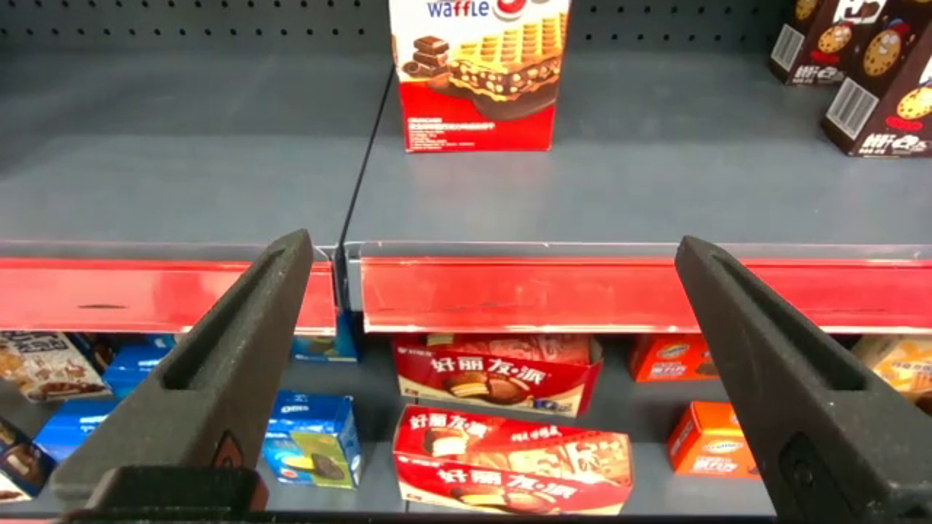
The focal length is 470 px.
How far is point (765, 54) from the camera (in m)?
0.474
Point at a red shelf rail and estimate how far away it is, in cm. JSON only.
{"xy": [444, 293], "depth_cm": 26.4}
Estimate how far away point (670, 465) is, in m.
0.586
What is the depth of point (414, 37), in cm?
28.2
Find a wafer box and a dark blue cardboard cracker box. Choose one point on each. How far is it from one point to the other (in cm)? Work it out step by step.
Wafer box: at (476, 48), depth ≈ 28.7 cm
Dark blue cardboard cracker box: at (312, 451), depth ≈ 51.8 cm
Difference across the image ≈ 38.1 cm
Depth difference = 51.8 - 28.7 = 23.1 cm
Total distance = sqrt(difference across the image^2 + depth difference^2) = sqrt(38.1^2 + 23.1^2) = 44.6 cm
